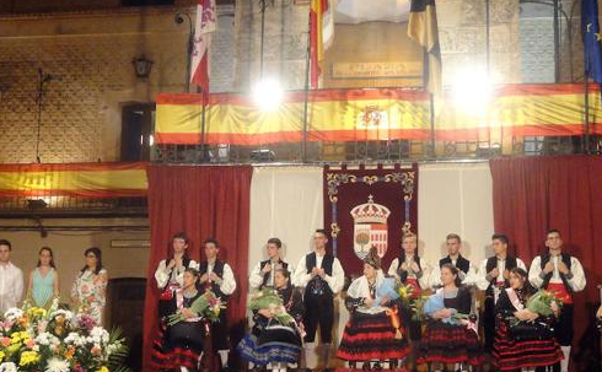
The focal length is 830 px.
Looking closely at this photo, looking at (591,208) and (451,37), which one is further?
(451,37)

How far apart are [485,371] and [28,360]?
6.06 metres

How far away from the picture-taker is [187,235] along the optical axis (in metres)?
11.1

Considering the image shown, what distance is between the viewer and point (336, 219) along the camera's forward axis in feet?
36.1

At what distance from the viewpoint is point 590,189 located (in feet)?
34.7

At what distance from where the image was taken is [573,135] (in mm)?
10947

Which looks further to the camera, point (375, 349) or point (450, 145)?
point (450, 145)

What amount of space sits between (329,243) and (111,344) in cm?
470

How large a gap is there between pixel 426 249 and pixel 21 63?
8.89 metres

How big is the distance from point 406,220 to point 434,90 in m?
1.77

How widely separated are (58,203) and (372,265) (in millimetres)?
6992

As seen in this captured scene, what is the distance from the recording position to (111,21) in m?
15.4

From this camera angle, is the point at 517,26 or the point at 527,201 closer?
the point at 527,201

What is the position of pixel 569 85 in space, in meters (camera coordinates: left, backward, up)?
(-3.47, -10.94, 1.30)

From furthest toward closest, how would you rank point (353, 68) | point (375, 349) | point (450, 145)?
point (353, 68), point (450, 145), point (375, 349)

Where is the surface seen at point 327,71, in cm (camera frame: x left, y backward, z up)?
(-46, -1453, 198)

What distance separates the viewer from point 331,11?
41.0ft

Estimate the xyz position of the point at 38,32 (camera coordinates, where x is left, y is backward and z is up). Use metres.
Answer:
(4.93, -15.53, 2.89)

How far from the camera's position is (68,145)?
1522 centimetres

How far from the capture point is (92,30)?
50.6 ft

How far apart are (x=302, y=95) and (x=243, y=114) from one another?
0.85 metres

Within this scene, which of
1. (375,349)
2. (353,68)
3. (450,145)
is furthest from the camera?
(353,68)

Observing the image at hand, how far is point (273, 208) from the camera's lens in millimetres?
11203
